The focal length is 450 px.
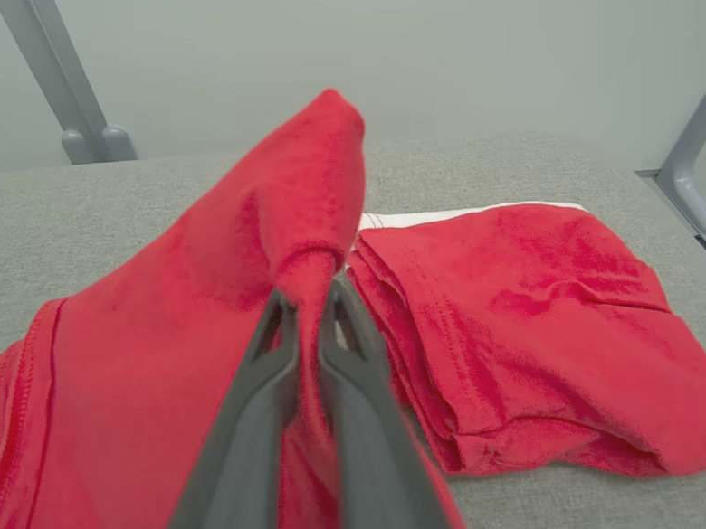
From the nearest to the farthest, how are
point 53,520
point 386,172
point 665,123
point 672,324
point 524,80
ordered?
point 53,520 < point 672,324 < point 386,172 < point 524,80 < point 665,123

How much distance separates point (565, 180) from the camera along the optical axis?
375mm

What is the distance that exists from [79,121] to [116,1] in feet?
0.67

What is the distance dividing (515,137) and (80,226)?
0.38 meters

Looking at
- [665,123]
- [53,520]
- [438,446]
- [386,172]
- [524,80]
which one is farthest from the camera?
[665,123]

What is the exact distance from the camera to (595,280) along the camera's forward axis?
26.8 cm

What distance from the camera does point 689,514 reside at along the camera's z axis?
209 mm

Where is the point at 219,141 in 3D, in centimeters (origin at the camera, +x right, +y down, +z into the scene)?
(-21.3, -19.9, 69.6)

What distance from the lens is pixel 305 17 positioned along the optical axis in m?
0.58

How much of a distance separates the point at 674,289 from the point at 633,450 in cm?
13.5

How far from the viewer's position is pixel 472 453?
18.4cm

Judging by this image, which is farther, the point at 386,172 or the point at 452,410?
the point at 386,172

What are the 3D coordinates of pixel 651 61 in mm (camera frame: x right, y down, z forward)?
(428, -293, 687)

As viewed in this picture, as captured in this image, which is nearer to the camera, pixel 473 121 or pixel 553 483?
pixel 553 483

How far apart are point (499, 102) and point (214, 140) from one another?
17.45 inches

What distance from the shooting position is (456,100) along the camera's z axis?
0.70m

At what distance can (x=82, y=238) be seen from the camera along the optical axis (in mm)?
306

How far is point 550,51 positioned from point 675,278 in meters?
0.47

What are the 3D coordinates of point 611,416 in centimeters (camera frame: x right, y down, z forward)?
(10.5, 6.2, 19.6)

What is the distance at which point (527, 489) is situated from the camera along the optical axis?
212 millimetres

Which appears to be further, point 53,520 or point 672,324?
point 672,324

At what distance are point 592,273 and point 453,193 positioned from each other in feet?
0.38

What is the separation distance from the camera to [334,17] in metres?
0.58
